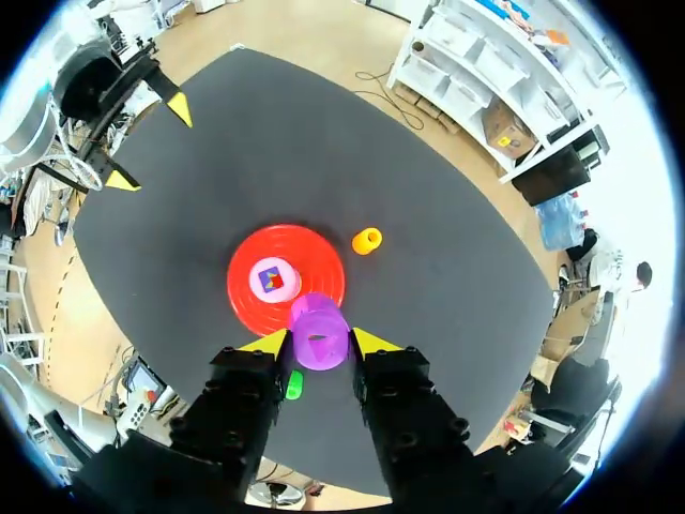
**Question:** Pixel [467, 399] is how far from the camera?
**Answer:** Roughly 32.3 cm

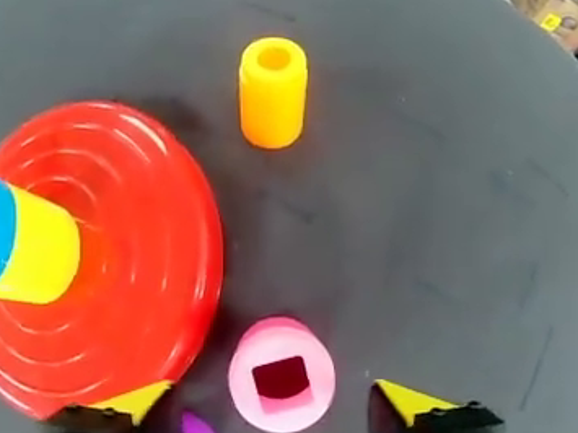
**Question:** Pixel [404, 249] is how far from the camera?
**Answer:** Roughly 16.6 cm

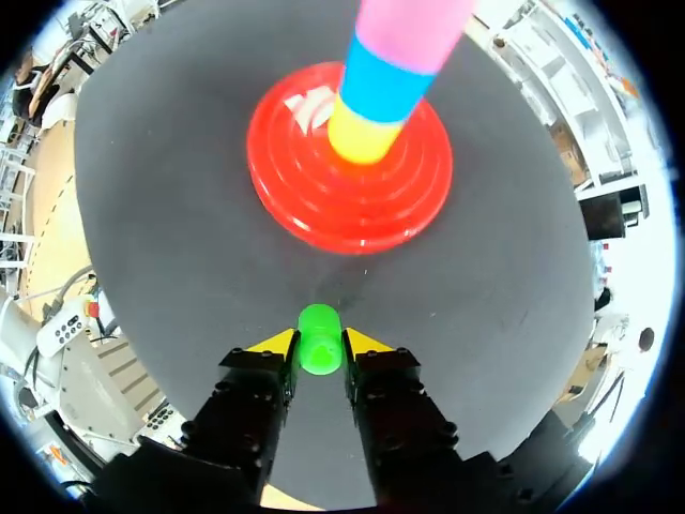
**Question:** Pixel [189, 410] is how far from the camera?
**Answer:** Roughly 15.6 cm

